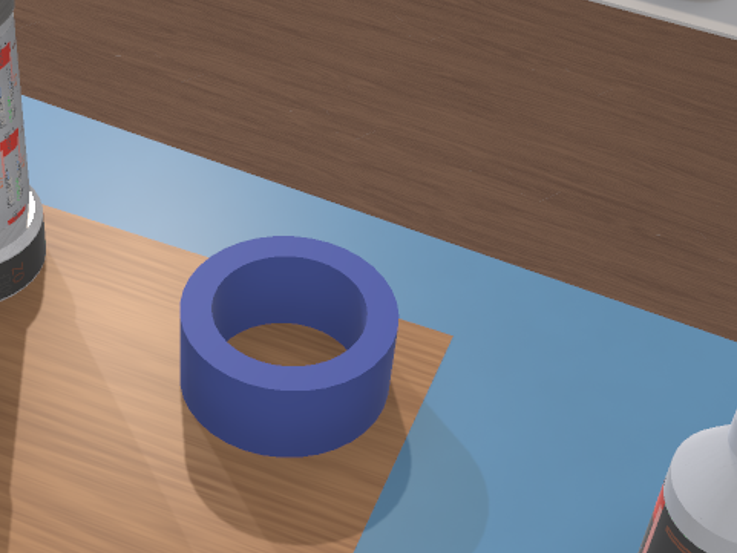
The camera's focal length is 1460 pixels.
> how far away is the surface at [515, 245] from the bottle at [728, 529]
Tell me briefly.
About 59.4 inches apart.
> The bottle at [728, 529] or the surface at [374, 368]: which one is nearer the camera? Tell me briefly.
The bottle at [728, 529], by the look of it.
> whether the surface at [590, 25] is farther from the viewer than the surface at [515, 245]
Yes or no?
Yes.
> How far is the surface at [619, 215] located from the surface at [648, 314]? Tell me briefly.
My estimate is 54.0 inches.
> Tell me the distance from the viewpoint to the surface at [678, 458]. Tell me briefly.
Somewhere near 23.9 inches.
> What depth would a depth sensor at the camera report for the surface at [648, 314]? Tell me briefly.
Around 31.5 inches.
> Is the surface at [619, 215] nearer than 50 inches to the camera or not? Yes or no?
No.
